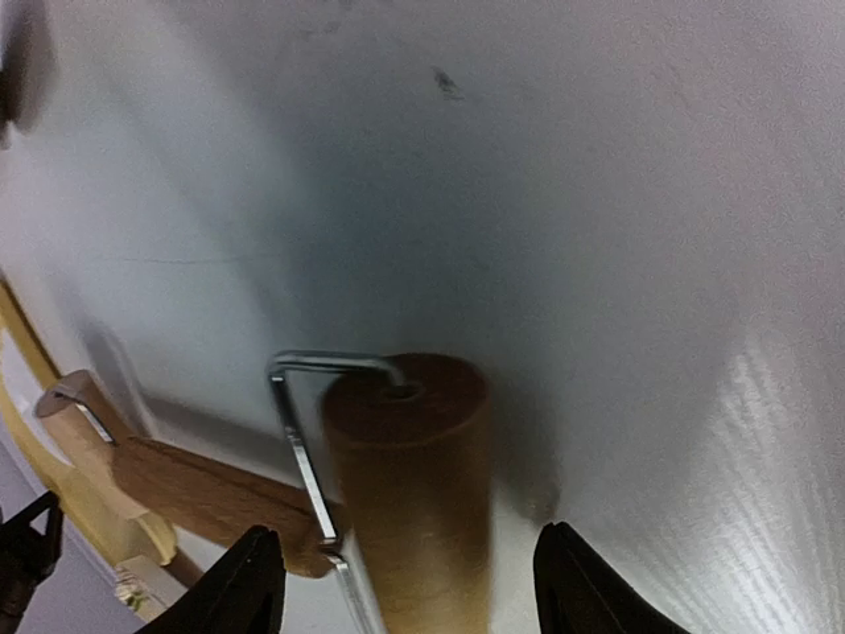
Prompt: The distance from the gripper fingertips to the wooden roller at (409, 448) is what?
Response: 3.7 centimetres

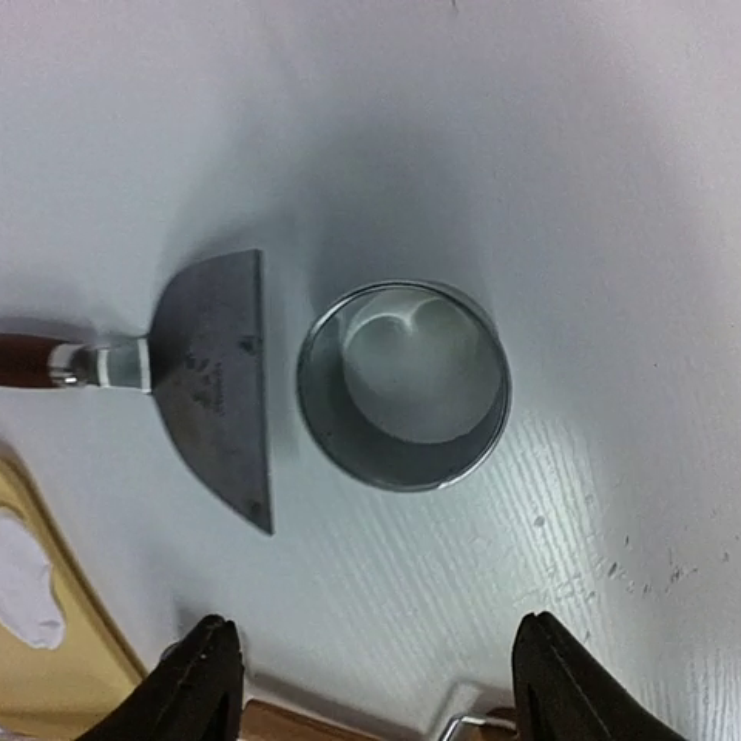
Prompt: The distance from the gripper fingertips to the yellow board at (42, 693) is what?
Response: 38.3 centimetres

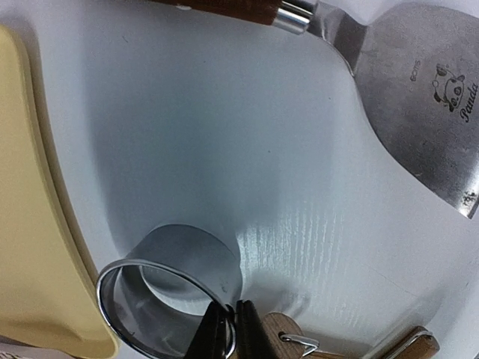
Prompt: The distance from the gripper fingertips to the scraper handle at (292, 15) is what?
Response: 11.0 centimetres

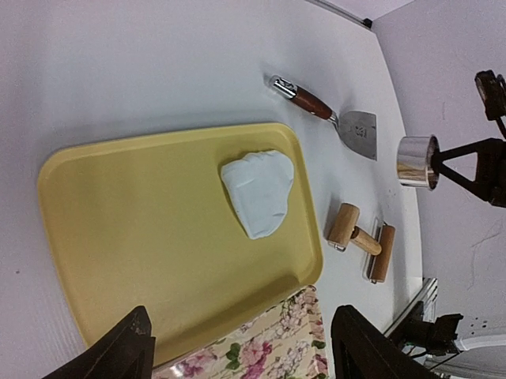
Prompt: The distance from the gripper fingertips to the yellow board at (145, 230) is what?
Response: 17.8 centimetres

